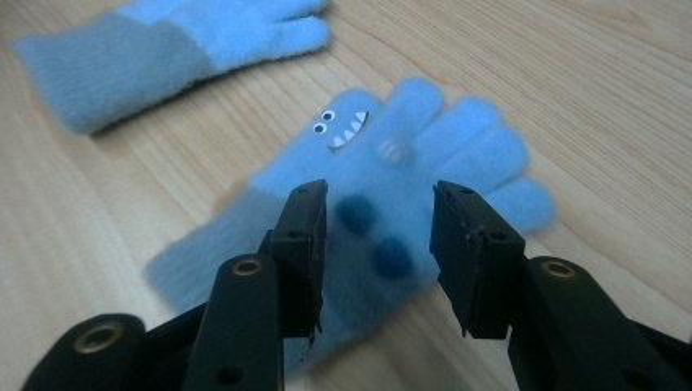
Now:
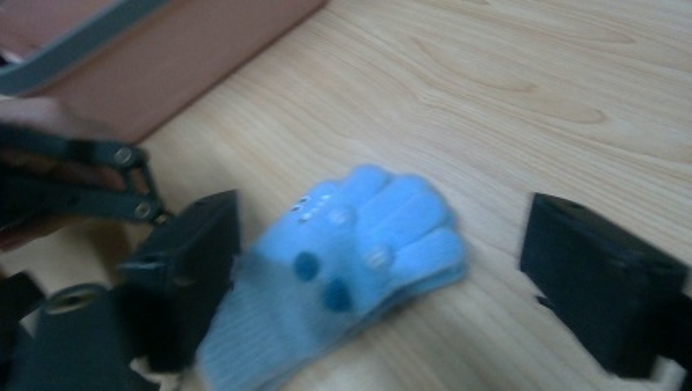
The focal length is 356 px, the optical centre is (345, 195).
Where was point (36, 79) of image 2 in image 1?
out of view
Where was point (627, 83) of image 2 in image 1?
out of view
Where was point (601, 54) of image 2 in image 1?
out of view
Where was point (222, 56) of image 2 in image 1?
out of view
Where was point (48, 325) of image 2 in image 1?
on the gripper
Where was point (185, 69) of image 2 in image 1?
out of view
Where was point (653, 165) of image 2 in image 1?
out of view
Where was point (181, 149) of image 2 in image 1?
out of view
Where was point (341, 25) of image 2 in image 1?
out of view
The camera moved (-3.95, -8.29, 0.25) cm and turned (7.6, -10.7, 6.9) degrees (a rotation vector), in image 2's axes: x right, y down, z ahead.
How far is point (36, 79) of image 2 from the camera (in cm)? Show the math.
Match in image 1: out of view, so can't triangulate
Depth ≈ 21.3 cm
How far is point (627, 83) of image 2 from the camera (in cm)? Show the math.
Match in image 1: out of view, so can't triangulate
Depth ≈ 19.8 cm
